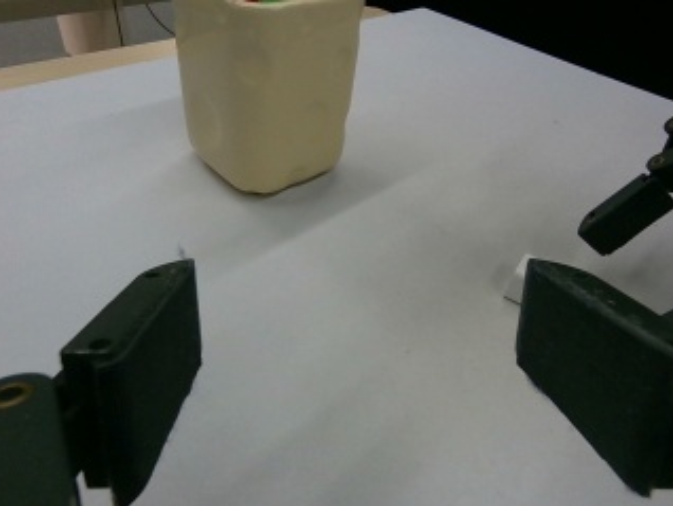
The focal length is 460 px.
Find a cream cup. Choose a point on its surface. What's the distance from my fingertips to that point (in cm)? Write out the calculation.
Where the fingertips would meet: pixel (360, 284), depth ≈ 11.4 cm
Cream cup: pixel (269, 89), depth ≈ 22.9 cm
Ahead = object depth − fingertip depth = 22.9 − 11.4 = 11.5 cm
Right of the fingertips ≈ -3.5 cm
Down from the fingertips ≈ -8.9 cm
Straight-line distance = √(ahead² + right² + down²) = √(11.5² + (-3.5)² + (-8.9)²) = 15.0 cm
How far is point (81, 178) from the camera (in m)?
0.283
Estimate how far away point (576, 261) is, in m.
0.270
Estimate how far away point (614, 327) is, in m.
0.074
